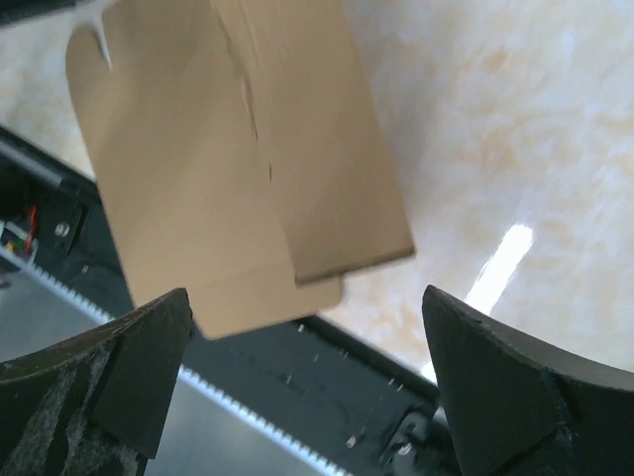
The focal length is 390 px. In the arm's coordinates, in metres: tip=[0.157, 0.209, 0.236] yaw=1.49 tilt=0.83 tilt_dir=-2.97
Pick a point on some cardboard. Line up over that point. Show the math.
Cardboard: pixel (230, 208)
Going straight down, the gripper lands at: (330, 276)
Error right in the image ~ -0.145 m
Error up in the image ~ 0.033 m
Image right, in the arm's axes = (cos(yaw), sin(yaw)) = (cos(1.49), sin(1.49)) = (0.081, 0.997)
Image up, in the arm's axes = (-sin(yaw), cos(yaw)) = (-0.997, 0.081)
Move = error right * image right + error up * image up = -0.145 * (0.081, 0.997) + 0.033 * (-0.997, 0.081) = (-0.045, -0.142) m
New position = tip + move = (0.157, 0.209) + (-0.045, -0.142) = (0.112, 0.067) m
Distance to move = sqrt((-0.045)**2 + (-0.142)**2) = 0.149 m
Lined up already (within 0.02 m)? 0.149 >= 0.02, so no
